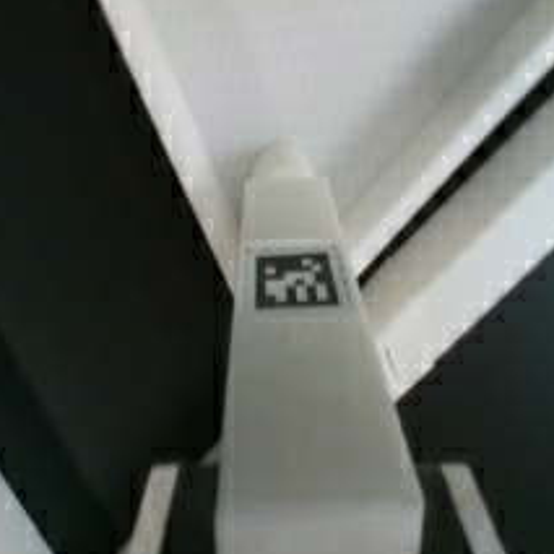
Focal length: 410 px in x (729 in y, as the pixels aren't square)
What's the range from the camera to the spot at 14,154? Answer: 18.0 centimetres.
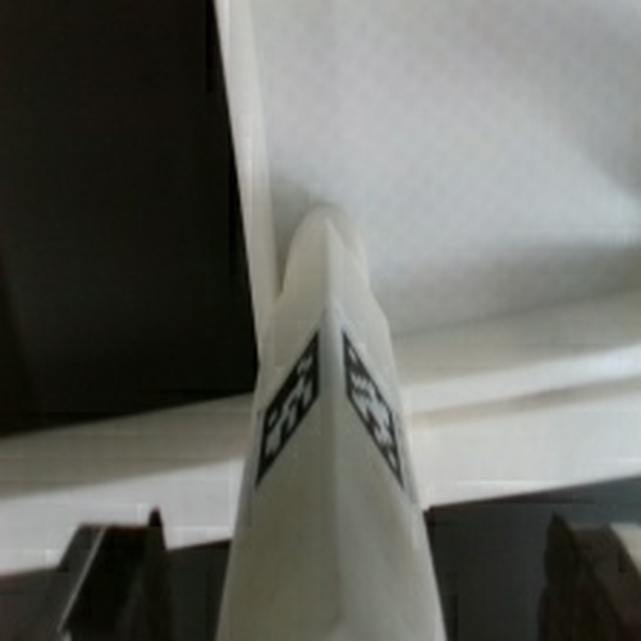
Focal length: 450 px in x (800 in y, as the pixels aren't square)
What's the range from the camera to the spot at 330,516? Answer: 7.0 centimetres.
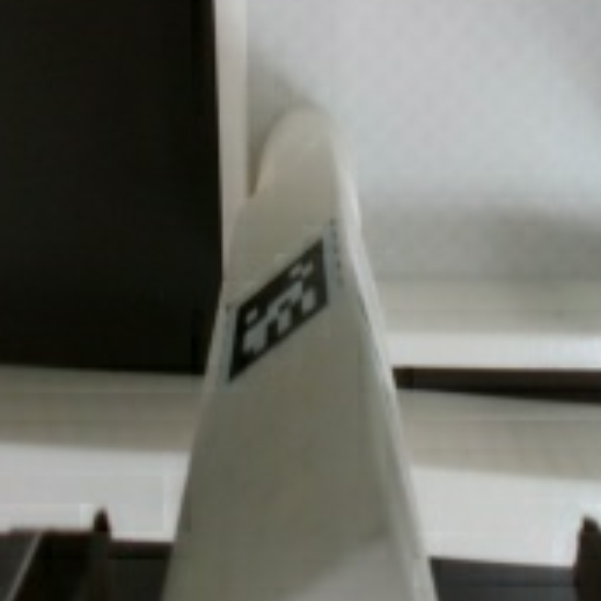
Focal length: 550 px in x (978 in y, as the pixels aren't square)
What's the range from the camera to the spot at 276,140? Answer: 18.1 centimetres.
